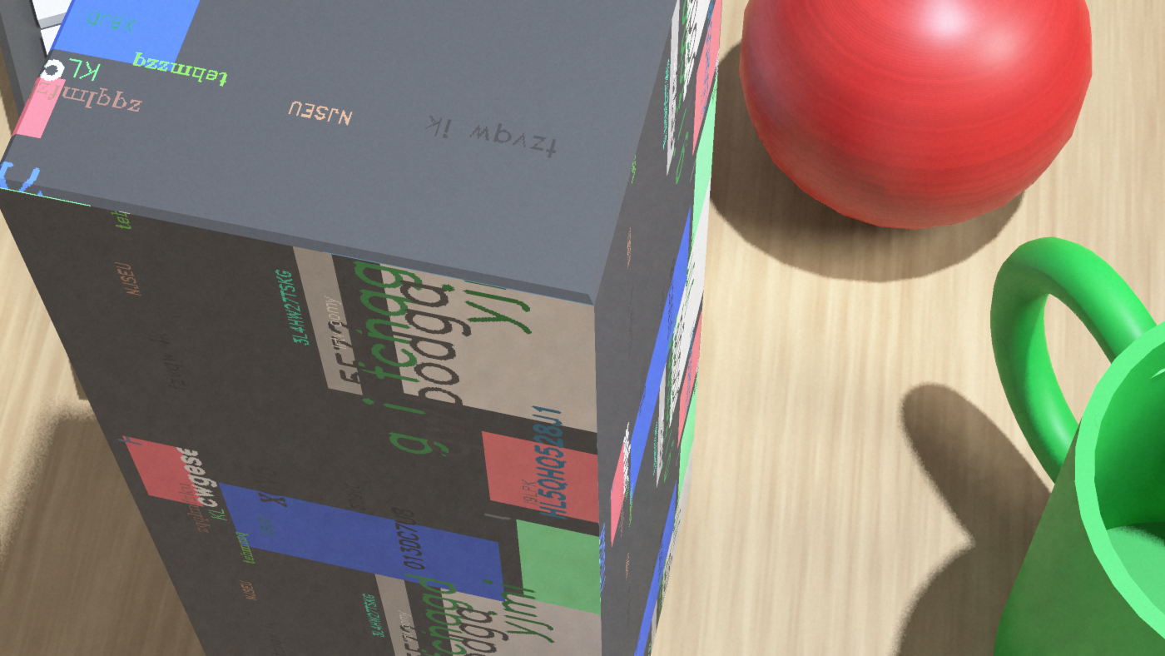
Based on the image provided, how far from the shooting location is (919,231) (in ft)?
1.508

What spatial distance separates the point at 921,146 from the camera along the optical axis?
0.414 meters

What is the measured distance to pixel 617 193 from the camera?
0.231 metres

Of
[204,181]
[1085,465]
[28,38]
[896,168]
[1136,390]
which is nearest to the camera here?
[204,181]

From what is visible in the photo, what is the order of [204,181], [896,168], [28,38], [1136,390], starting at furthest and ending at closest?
[28,38], [896,168], [1136,390], [204,181]

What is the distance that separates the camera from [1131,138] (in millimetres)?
471

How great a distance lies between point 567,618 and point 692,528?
0.417 ft

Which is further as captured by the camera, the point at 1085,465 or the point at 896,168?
the point at 896,168

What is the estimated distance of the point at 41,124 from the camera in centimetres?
23.6

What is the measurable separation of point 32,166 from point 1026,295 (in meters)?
0.208

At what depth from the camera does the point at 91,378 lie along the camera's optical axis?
0.270 m

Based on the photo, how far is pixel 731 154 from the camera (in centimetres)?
47.0

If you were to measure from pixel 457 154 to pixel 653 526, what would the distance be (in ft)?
0.453

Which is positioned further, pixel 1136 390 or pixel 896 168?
pixel 896 168

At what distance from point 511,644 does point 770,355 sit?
0.144 meters

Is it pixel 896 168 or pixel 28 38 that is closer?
pixel 896 168

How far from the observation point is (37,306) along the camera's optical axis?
0.454 metres

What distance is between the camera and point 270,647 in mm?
343

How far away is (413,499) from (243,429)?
0.024 m

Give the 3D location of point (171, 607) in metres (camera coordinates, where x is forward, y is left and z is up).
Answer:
(0.420, 0.079, -0.054)

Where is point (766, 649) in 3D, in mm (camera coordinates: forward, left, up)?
(414, -35, -61)

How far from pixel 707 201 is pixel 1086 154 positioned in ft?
0.524

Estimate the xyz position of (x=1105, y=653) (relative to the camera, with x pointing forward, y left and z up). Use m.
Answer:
(0.343, -0.083, -0.051)
